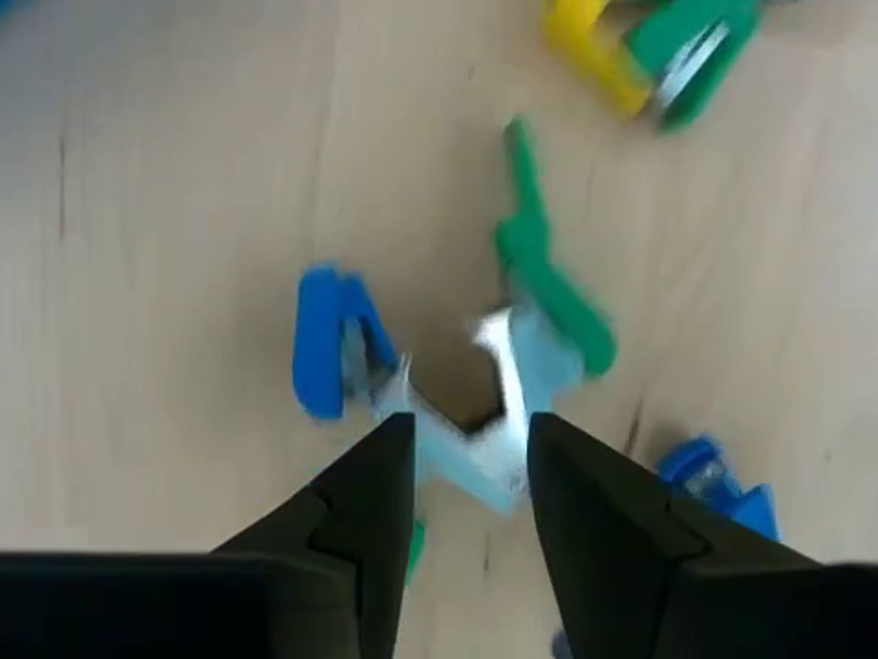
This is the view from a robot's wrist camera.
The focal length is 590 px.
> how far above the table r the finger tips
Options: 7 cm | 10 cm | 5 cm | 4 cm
5 cm
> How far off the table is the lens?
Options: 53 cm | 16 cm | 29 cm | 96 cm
16 cm
